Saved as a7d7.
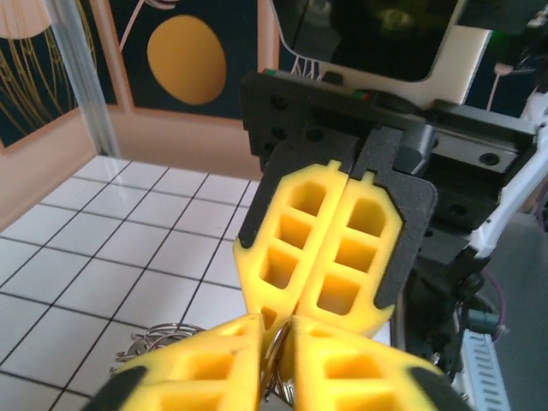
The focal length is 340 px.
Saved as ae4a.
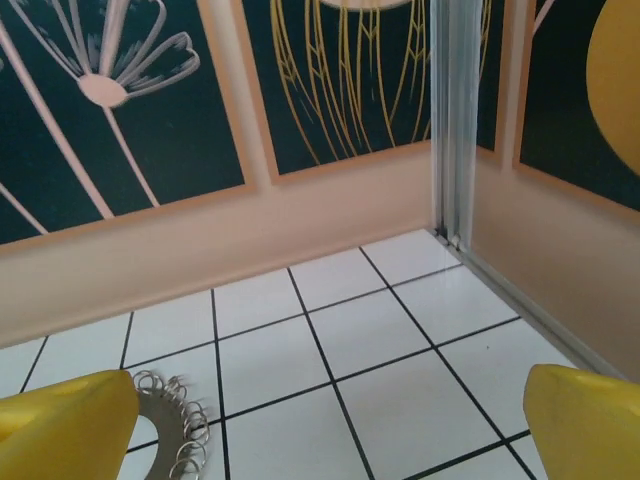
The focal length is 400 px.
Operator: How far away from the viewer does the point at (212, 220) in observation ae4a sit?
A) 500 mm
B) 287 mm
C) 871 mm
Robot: A) 500 mm
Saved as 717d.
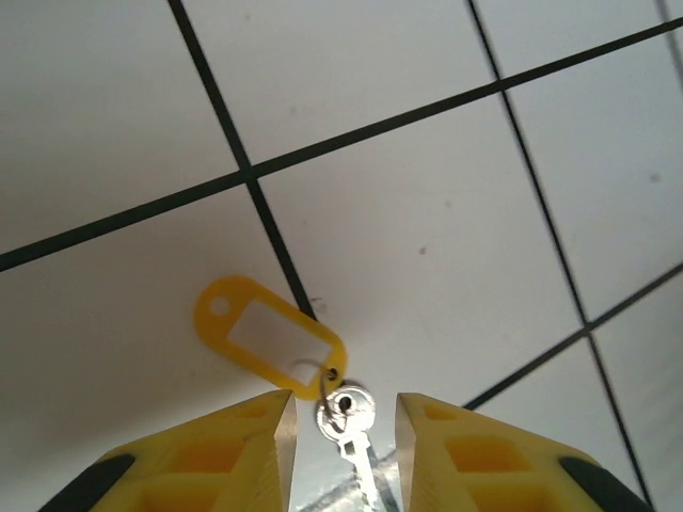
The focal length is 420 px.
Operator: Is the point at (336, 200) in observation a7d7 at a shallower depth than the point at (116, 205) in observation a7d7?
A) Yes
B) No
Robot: A) Yes
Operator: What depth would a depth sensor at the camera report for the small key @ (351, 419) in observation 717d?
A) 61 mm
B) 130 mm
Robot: B) 130 mm
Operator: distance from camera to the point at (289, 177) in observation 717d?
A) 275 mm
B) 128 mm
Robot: B) 128 mm
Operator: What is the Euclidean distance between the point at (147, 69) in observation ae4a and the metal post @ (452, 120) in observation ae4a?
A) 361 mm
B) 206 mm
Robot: A) 361 mm
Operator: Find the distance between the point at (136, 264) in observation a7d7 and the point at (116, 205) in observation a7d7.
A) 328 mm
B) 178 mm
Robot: B) 178 mm
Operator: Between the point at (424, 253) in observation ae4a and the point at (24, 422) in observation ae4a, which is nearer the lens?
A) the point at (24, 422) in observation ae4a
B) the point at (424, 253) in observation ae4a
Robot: A) the point at (24, 422) in observation ae4a
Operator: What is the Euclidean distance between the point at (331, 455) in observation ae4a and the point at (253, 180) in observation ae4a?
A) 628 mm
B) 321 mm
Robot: B) 321 mm
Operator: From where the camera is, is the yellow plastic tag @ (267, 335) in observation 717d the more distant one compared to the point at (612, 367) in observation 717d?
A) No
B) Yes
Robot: A) No
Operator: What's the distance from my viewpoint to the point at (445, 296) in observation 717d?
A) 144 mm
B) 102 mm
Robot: A) 144 mm
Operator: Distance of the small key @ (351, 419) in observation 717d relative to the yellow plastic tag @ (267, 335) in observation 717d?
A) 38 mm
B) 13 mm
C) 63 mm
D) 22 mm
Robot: A) 38 mm
